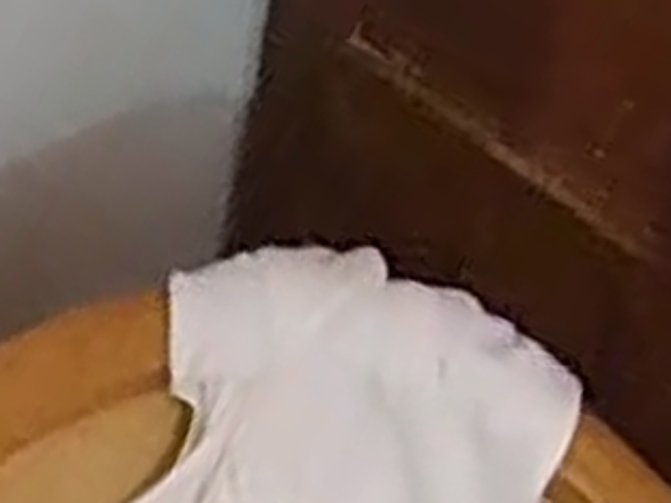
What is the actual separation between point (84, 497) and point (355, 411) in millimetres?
115

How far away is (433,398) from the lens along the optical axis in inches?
27.58

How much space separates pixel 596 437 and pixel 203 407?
0.181 metres

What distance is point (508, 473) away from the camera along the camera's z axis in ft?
2.347

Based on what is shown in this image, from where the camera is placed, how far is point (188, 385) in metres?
0.670

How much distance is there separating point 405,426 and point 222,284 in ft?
0.317

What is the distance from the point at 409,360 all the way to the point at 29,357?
0.509 ft

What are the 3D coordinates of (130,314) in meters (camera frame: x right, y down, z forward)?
(-0.080, 0.025, 0.664)

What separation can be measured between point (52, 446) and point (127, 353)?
4.7 cm

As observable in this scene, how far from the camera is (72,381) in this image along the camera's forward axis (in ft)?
2.150

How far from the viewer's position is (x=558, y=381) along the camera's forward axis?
0.719m

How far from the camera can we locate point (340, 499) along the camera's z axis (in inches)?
28.06

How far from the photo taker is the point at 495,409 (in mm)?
702

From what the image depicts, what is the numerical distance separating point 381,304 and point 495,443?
0.075 m

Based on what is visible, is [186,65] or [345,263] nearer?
[345,263]

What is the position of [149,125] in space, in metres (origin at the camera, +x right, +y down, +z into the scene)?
(-0.103, -0.070, 0.945)

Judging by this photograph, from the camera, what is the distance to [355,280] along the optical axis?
69.8 centimetres

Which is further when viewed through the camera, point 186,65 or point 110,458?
point 186,65

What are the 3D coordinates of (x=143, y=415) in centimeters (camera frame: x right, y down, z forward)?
(-7.6, 6.6, 67.8)

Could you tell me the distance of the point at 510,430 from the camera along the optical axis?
705mm
